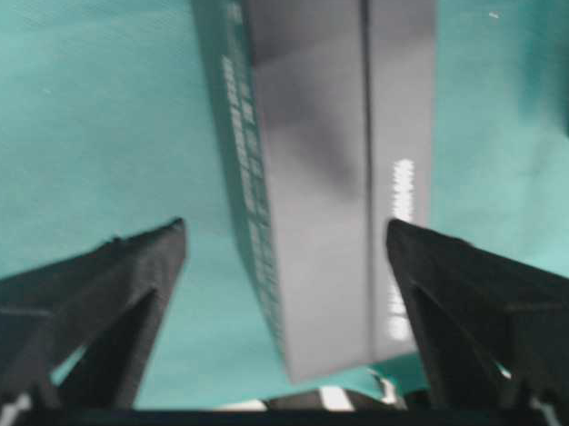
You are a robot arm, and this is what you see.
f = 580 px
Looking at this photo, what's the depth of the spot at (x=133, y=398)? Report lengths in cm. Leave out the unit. 13.4
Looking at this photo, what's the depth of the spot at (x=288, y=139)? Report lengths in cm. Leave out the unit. 15.9
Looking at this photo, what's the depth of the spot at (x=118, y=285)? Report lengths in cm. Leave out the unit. 12.1
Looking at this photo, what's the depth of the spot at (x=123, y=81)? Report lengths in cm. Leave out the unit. 22.8
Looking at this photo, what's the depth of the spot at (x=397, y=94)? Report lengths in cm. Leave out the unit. 15.8
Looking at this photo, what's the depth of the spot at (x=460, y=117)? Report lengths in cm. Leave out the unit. 26.3
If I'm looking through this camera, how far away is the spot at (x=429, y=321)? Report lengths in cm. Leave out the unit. 13.6
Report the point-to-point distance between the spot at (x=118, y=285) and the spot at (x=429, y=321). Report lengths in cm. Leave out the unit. 7.1
